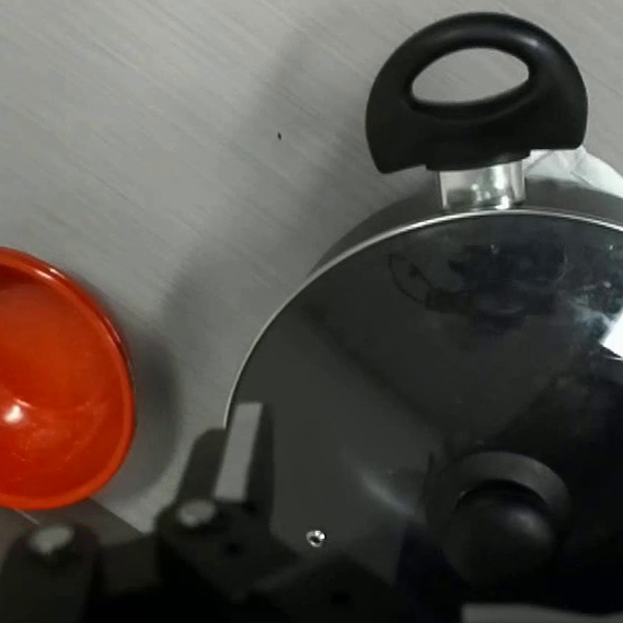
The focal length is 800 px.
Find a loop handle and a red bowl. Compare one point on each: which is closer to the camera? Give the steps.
Loop handle: pixel (473, 136), depth ≈ 30.2 cm
Red bowl: pixel (2, 375), depth ≈ 50.9 cm
Comparison: 30.2 < 50.9
Closer to the camera: loop handle
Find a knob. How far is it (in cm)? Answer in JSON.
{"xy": [502, 516], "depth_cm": 30.5}
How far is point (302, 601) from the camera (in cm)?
9.1
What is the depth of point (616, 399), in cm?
31.3
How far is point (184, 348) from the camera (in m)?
0.49
